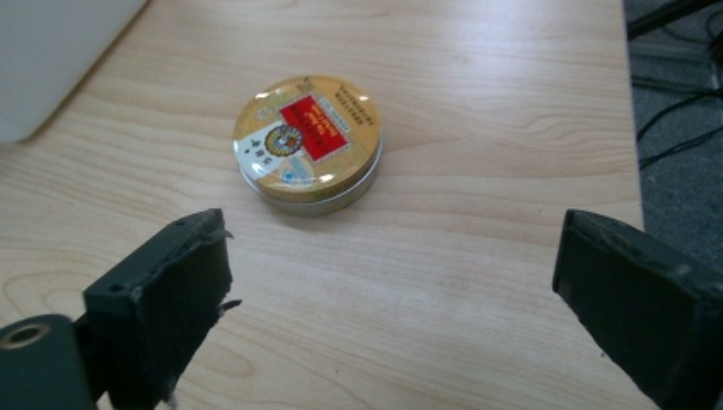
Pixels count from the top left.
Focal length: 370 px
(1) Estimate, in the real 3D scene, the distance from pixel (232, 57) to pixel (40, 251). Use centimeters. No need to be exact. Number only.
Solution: 15
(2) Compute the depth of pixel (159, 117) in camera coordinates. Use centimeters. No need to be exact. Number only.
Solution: 21
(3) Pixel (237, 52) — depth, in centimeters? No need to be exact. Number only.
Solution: 24
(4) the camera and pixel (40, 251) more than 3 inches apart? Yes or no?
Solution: yes
